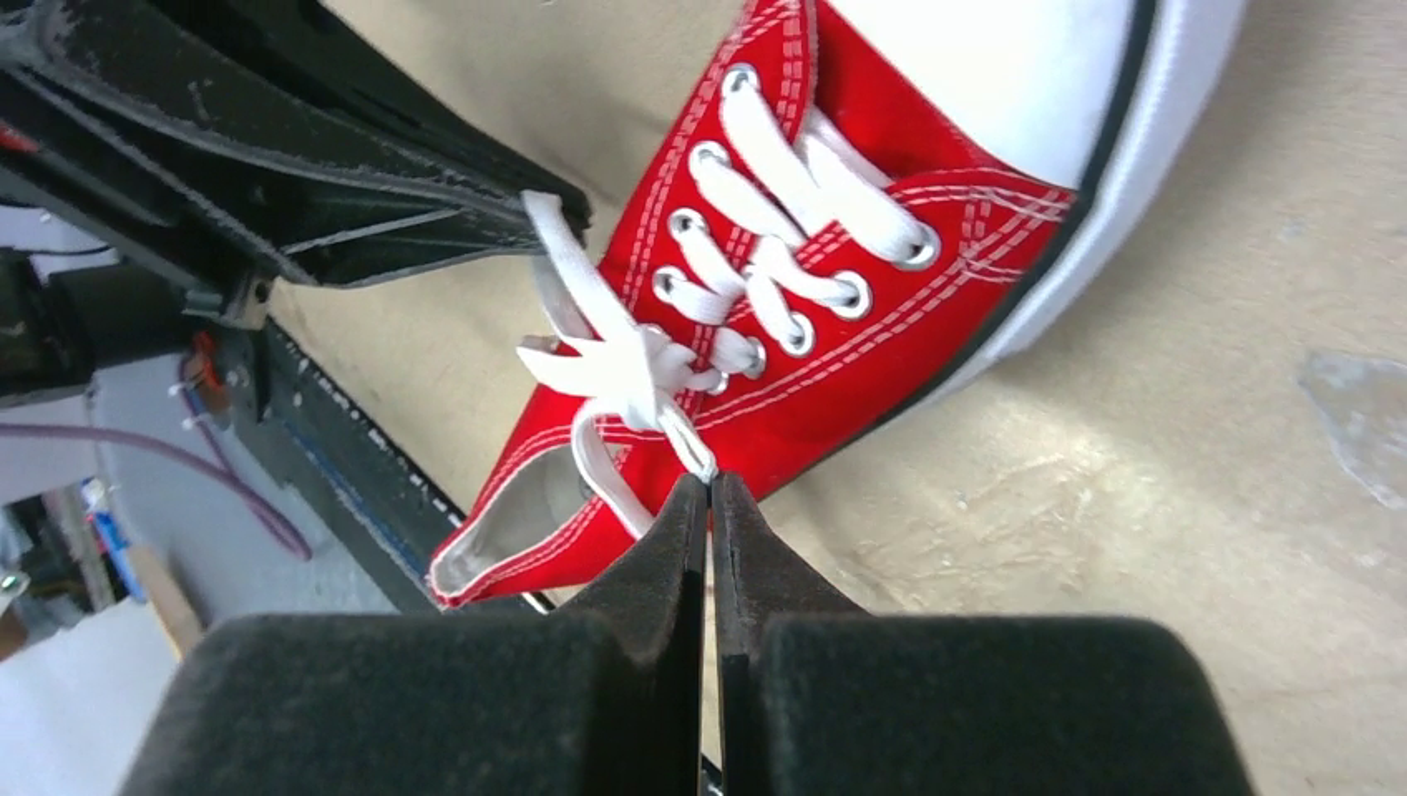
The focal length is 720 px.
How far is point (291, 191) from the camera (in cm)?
18.4
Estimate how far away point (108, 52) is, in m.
0.127
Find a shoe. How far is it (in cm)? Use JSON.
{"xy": [906, 173], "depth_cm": 13.2}
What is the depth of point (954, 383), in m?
0.157
